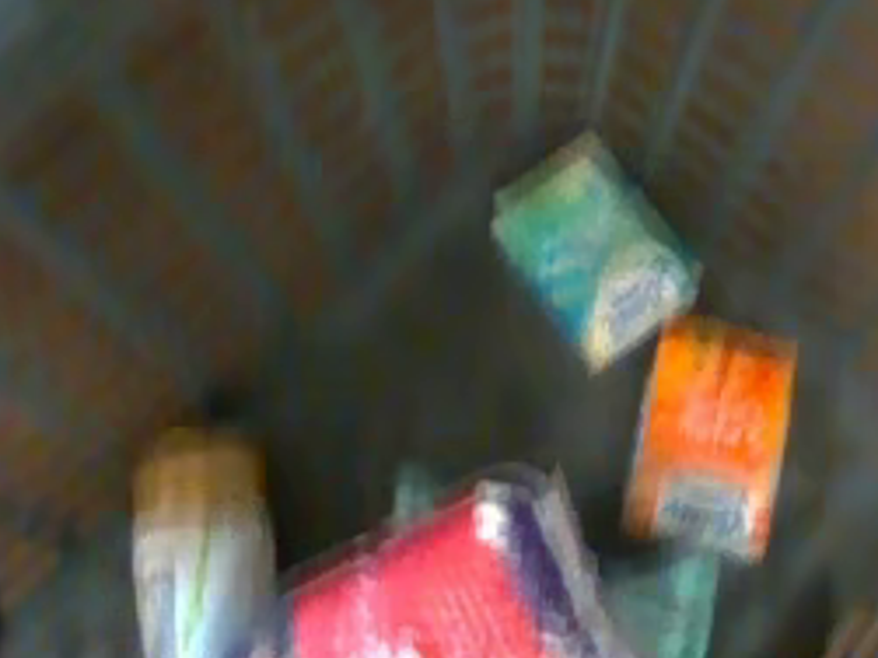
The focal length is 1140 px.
Question: After turning the printed photo 180 degrees, which side of the pale green packet at (582, 232) is the orange pack on, left or right?
Answer: left

Question: Suppose the pale green packet at (582, 232) is dragged straight away from the orange pack. Which way does it move in the camera's view, left or right?
Answer: left

